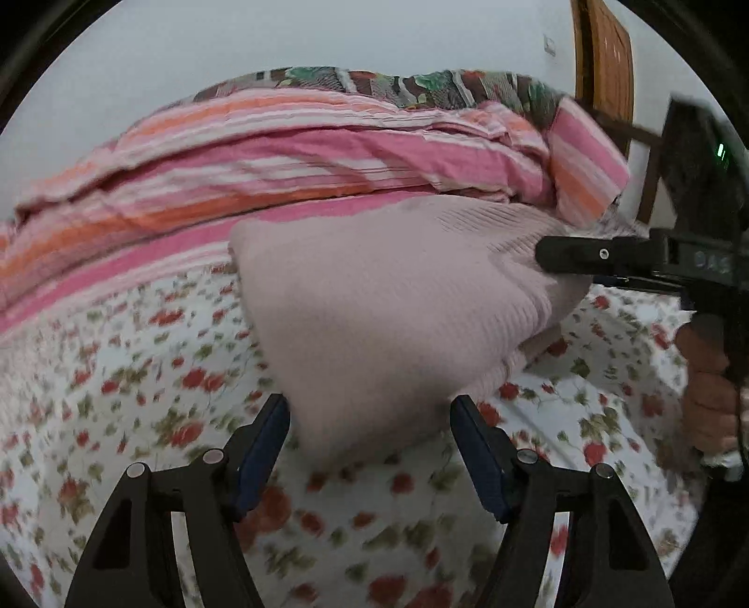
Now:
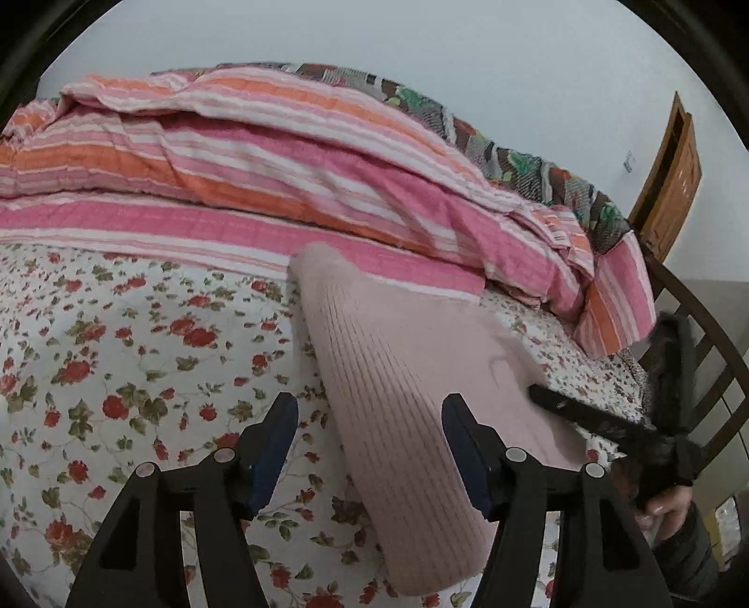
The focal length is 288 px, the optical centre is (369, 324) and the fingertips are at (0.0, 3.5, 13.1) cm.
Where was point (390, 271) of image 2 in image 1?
[332, 216]
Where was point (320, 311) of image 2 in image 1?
[254, 270]
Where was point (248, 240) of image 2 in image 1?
[200, 242]
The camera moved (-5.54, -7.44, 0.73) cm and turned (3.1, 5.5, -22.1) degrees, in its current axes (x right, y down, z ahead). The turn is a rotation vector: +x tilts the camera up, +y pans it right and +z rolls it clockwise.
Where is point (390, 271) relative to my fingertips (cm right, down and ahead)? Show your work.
Same point in image 1: (332, 216)
Lens distortion: too large to triangulate
Depth by eye ≈ 36.6 cm
Right of the camera = (x − centre x) × depth / focal length = (390 − 369) × 36.6 / 288 = 2.7 cm
Down from the camera = (y − centre y) × depth / focal length = (271 − 324) × 36.6 / 288 = -6.7 cm
From the fingertips = (right, down, depth) − fingertips = (2.7, -6.7, 36.6) − (0.0, 3.5, 13.1) = (2.7, -10.2, 23.5) cm
Would closing now pinch that exact spot? no
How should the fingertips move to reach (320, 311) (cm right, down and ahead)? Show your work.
Same point in image 1: (254, 270)
Lens distortion: too large to triangulate
Depth by eye ≈ 21.6 cm
Right of the camera = (x − centre x) × depth / focal length = (320 − 369) × 21.6 / 288 = -3.7 cm
Down from the camera = (y − centre y) × depth / focal length = (311 − 324) × 21.6 / 288 = -1.0 cm
From the fingertips = (right, down, depth) − fingertips = (-3.7, -1.0, 21.6) − (0.0, 3.5, 13.1) = (-3.7, -4.5, 8.5) cm
Would closing now pinch that exact spot? no
